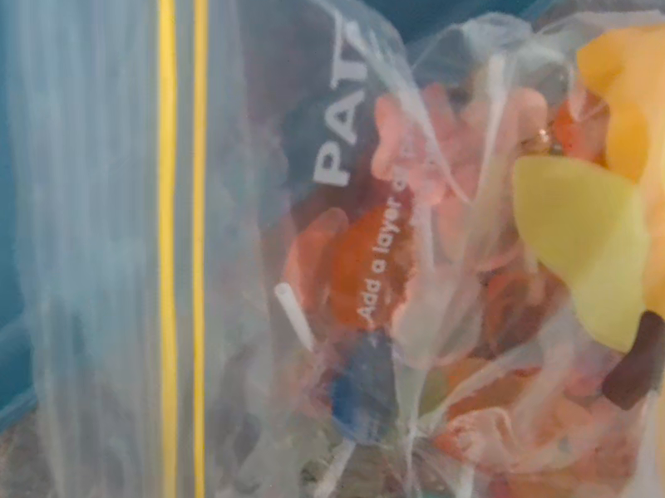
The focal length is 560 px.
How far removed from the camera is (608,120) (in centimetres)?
12.7

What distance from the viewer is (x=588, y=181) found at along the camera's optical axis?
123mm

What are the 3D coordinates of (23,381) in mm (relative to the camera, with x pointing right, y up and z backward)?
(-55, -22, -90)

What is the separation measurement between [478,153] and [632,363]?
0.189ft

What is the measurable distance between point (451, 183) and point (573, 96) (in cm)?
3.4

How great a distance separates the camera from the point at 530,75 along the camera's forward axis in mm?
119

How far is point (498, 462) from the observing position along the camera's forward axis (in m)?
0.116

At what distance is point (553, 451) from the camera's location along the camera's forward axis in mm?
123

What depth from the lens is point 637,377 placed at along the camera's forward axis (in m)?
0.136

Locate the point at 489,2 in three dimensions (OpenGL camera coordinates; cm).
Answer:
(3.3, 5.2, -13.9)

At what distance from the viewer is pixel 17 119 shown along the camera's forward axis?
0.287ft

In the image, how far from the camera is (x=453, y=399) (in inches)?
4.33

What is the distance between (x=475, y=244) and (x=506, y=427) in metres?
0.034
